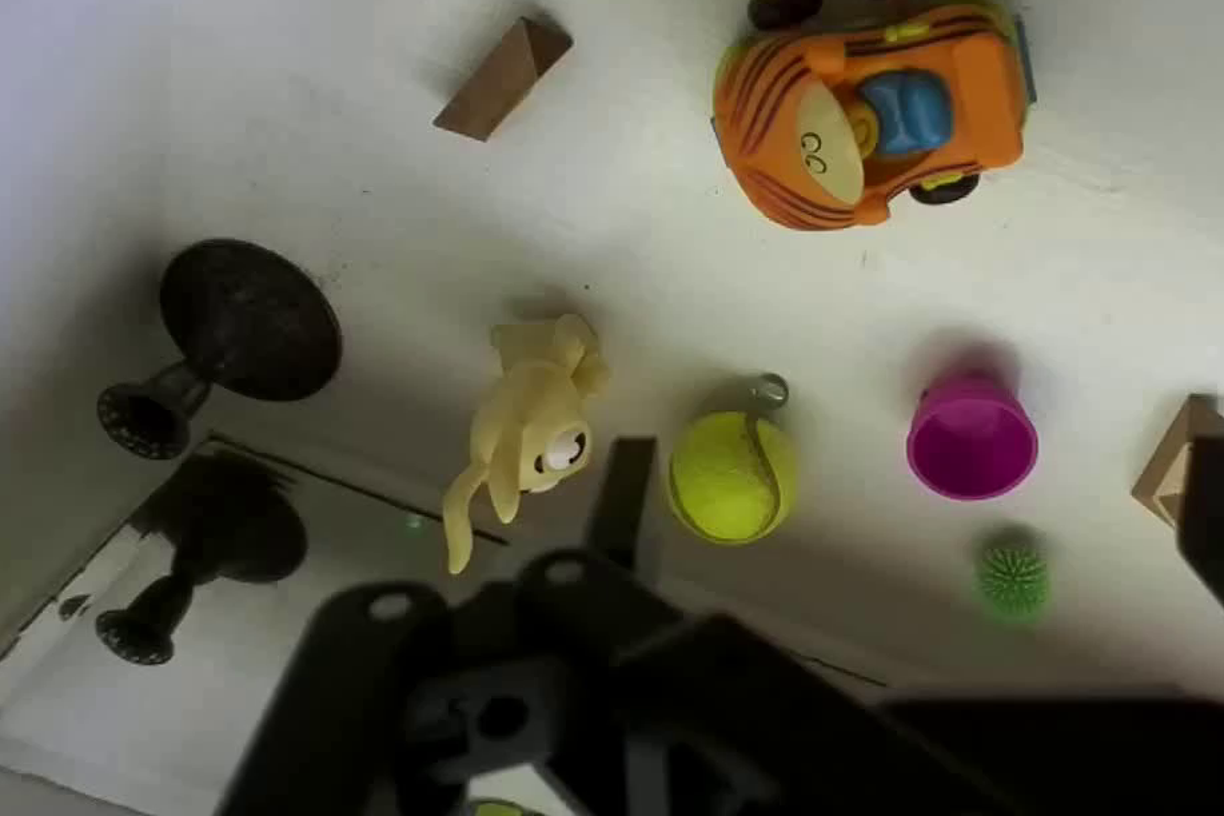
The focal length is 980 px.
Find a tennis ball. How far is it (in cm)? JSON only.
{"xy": [730, 476], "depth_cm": 45.2}
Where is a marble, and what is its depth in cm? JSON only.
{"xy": [768, 391], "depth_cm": 49.1}
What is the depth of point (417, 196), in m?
0.460
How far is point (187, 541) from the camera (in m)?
0.559
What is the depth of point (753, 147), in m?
0.367
